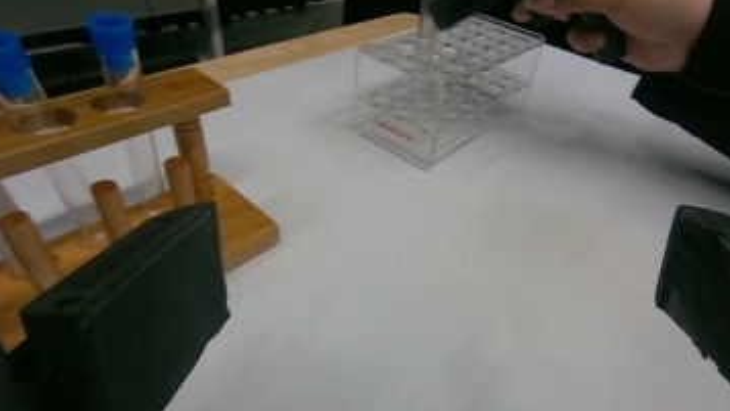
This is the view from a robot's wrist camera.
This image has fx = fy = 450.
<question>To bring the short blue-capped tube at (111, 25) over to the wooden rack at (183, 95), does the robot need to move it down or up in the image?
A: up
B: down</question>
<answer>B</answer>
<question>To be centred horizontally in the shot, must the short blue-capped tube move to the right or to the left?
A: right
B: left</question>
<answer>A</answer>
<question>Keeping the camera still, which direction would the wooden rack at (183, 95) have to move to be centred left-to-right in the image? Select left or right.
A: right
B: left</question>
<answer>A</answer>
